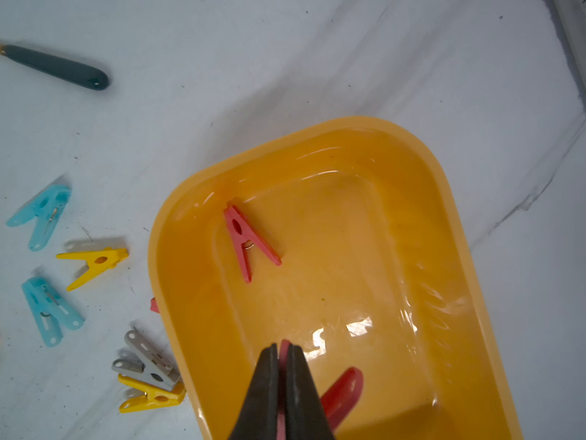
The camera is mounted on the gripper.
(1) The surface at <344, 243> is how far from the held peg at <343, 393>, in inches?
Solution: It comes to 4.4 in.
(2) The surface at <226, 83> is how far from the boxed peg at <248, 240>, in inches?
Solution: It comes to 4.5 in.
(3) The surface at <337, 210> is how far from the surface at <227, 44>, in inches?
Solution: It comes to 5.8 in.
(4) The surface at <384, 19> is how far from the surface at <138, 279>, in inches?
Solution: It comes to 10.6 in.
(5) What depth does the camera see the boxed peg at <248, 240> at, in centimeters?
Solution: 18.6 cm, roughly.
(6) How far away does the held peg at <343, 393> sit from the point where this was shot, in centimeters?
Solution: 9.1 cm, roughly.
